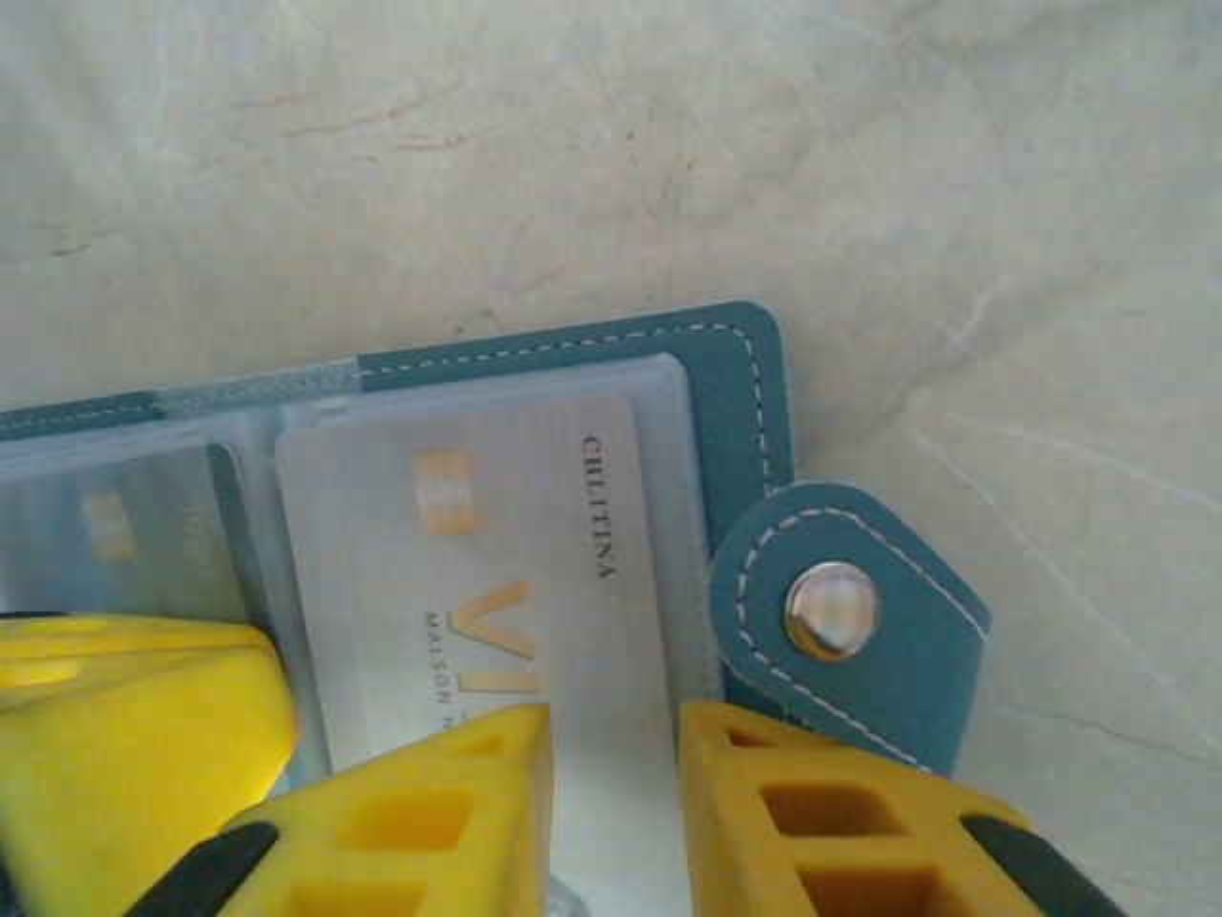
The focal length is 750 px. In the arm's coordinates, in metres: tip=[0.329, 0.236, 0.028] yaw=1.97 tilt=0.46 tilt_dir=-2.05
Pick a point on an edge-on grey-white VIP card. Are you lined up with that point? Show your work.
Edge-on grey-white VIP card: at (472, 543)
Spot straight below the gripper: (628, 721)
Error right in the image ≈ -0.022 m
Error up in the image ≈ 0.022 m
Image right, in the arm's axes = (cos(yaw), sin(yaw)) = (cos(1.97), sin(1.97)) = (-0.389, 0.921)
Image up, in the arm's axes = (-sin(yaw), cos(yaw)) = (-0.921, -0.389)
Move = error right * image right + error up * image up = -0.022 * (-0.389, 0.921) + 0.022 * (-0.921, -0.389) = (-0.012, -0.029) m
New position = tip + move = (0.329, 0.236) + (-0.012, -0.029) = (0.317, 0.207) m
Length of the move = sqrt((-0.012)^2 + (-0.029)^2) = 0.031 m
Lined up (within 0.02 m)? 0.031 >= 0.02, so no
